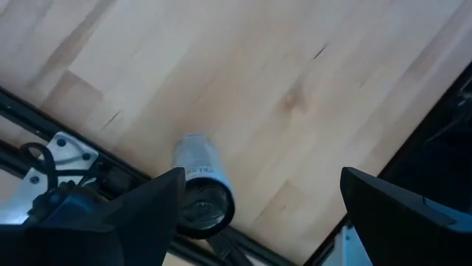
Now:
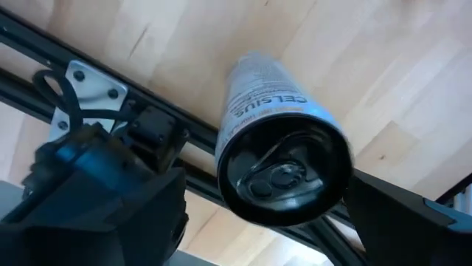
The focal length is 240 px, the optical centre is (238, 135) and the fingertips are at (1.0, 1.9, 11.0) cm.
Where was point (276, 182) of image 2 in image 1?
[196, 212]
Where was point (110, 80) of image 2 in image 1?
[85, 147]
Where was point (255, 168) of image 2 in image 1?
[188, 203]
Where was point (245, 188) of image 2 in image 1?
[181, 216]
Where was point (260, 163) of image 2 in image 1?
[190, 201]
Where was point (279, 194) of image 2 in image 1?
[199, 219]
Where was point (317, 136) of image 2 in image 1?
[218, 187]
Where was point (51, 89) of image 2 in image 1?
[32, 155]
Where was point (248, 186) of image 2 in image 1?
[182, 215]
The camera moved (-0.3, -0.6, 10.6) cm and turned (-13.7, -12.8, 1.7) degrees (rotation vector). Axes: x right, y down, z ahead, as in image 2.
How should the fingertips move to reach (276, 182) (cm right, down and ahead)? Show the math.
Match in image 1: (196, 212)
Lens distortion: small
Without the rotation = (196, 212) rotated by (13.7, 12.8, -1.7) degrees = (252, 152)
Parallax in y = 152 - 182 = -30 px
Pixels from centre = 152 - 135 = 17 px
Depth = (focal length * move down - pixels from centre * move ahead) / parallax = (240 * (-0.6) - 17 * 10.6) / (-30) = (-144 - 180.2) / (-30) = -324.2 / (-30) = 10.8 cm
Right of the camera = (x - centre x) * depth / focal length = (276 - 238) * 10.8 / 240 = 1.7 cm
Down from the camera = (y - centre y) * depth / focal length = (182 - 135) * 10.8 / 240 = 2.1 cm
Offset = (right, down, depth) - fingertips = (1.7, 2.1, 10.8) - (1.0, 1.9, 11.0) = (0.7, 0.2, -0.2) cm
Between the fingers? yes
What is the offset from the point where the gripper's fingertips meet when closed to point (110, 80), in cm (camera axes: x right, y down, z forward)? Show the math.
Match in image 1: (85, 147)
Lens distortion: small
Without the rotation = (85, 147) rotated by (13.7, 12.8, -1.7) degrees = (150, 94)
Parallax in x = 150 - 110 = 40 px
Pixels from centre = 150 - 238 = -88 px
Depth = (focal length * move right - pixels from centre * move ahead) / parallax = (240 * (-0.3) - (-88) * 10.6) / 40 = (-72 - (-932.8)) / 40 = 860.8 / 40 = 21.5 cm
Right of the camera = (x - centre x) * depth / focal length = (110 - 238) * 21.5 / 240 = -11.5 cm
Down from the camera = (y - centre y) * depth / focal length = (80 - 135) * 21.5 / 240 = -4.9 cm
Offset = (right, down, depth) - fingertips = (-11.5, -4.9, 21.5) - (1.0, 1.9, 11.0) = (-12.5, -6.8, 10.5) cm
Between the fingers? no
